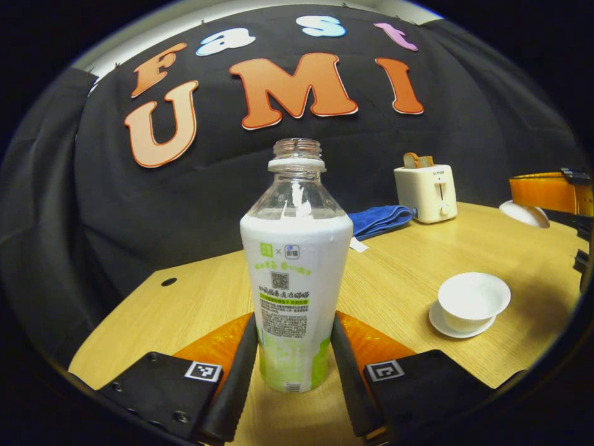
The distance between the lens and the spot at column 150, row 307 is 31.0 cm.
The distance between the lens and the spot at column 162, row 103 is 42.3 cm.
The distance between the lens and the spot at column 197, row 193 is 51.1 cm.
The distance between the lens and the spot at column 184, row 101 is 42.7 cm.
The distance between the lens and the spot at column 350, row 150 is 52.9 cm.
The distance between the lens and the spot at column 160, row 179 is 48.3 cm.
